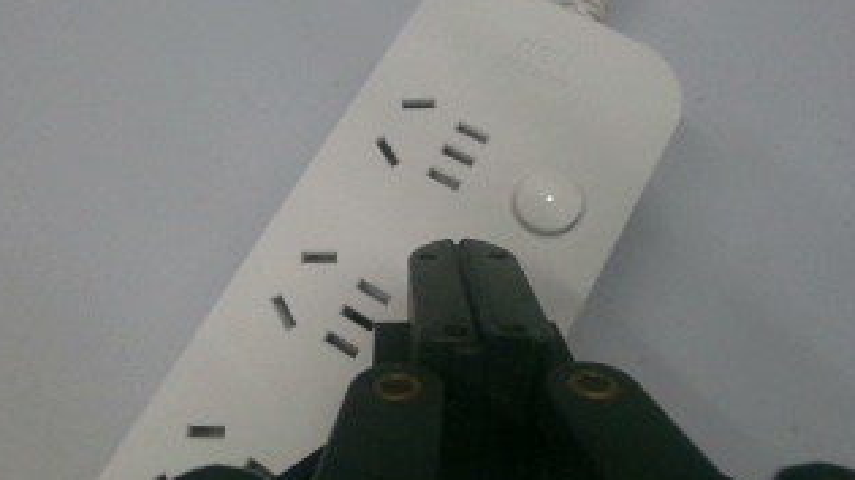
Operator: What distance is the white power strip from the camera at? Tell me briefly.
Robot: I'd estimate 13.1 centimeters.
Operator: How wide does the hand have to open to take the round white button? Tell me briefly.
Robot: About 1.4 centimeters.
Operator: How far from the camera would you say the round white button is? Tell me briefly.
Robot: Approximately 12.5 centimeters.
